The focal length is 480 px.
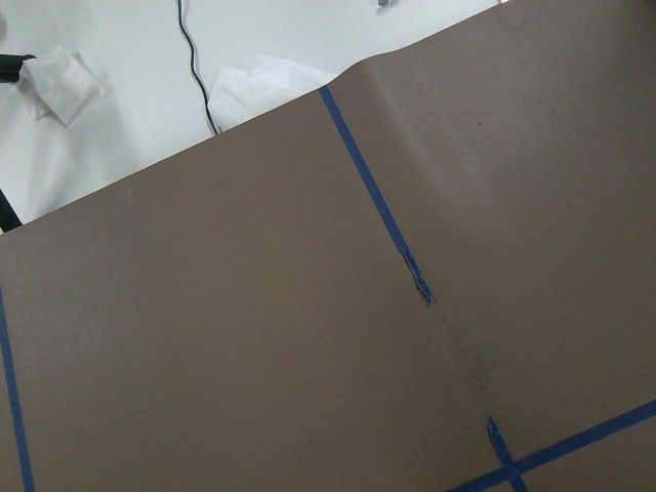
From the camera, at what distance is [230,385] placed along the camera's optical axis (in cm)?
43.6

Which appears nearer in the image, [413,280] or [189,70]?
[413,280]

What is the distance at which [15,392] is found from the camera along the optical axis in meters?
0.470

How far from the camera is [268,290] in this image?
1.496 ft

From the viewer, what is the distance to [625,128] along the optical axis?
441 mm

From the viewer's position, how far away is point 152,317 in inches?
18.44

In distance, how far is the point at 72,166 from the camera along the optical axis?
25.57 inches

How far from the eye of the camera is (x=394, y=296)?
17.06 inches

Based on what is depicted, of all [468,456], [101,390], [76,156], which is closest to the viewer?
[468,456]

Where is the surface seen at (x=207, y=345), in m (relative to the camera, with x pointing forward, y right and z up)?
(0.451, -0.114, -0.092)

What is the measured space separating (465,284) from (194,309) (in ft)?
0.844

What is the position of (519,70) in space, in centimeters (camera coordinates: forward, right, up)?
(47.6, 19.1, 17.9)

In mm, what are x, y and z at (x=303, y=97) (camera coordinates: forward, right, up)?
(510, -26, 161)

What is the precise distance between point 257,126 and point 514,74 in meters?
0.267

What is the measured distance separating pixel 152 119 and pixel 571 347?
1.885 feet

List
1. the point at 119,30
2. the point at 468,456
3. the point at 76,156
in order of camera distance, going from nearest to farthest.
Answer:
1. the point at 468,456
2. the point at 76,156
3. the point at 119,30

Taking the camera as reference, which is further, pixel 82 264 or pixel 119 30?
pixel 119 30

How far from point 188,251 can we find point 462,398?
294mm

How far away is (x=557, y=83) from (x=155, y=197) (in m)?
0.423

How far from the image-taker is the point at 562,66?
46.9 cm

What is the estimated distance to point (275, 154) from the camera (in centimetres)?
49.7

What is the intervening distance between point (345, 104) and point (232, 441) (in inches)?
13.66

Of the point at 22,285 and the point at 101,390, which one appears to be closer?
the point at 101,390
